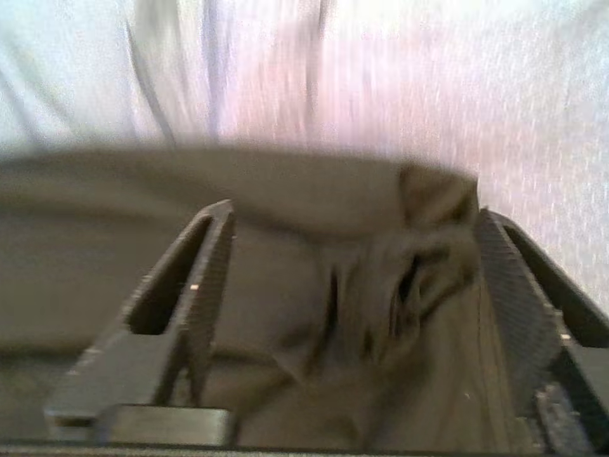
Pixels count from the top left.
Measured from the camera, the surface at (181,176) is 20.0 centimeters away.
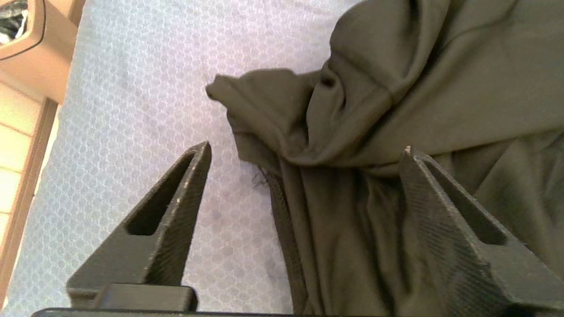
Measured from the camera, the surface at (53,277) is 18.9 centimeters away.
